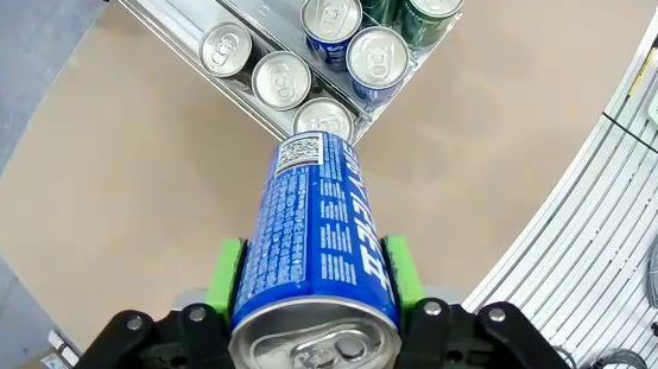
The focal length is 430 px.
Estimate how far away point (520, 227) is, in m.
0.452
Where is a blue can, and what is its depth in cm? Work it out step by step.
Pixel: (331, 10)
Endpoints: (300, 16), (356, 34)
Apparent span = √((356 - 300)² + (34 - 16)²) = 59 px
Real span ≈ 4.9 cm
Depth = focal length × real span / apparent span = 430 × 4.9 / 59 = 35.7 cm
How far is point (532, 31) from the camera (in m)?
0.462
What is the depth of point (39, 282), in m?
0.513
